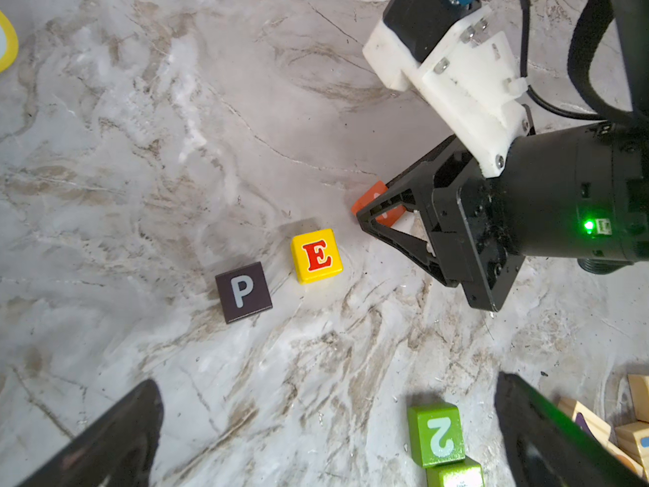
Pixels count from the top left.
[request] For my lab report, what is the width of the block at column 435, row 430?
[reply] Somewhere near 0.03 metres.
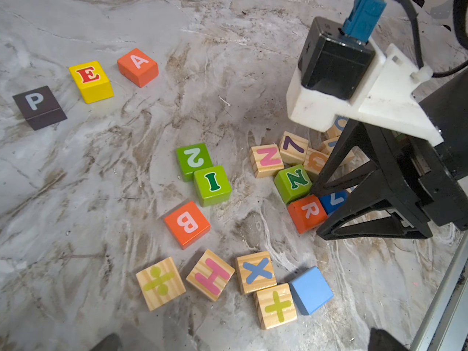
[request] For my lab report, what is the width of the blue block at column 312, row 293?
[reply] Somewhere near 0.03 metres.
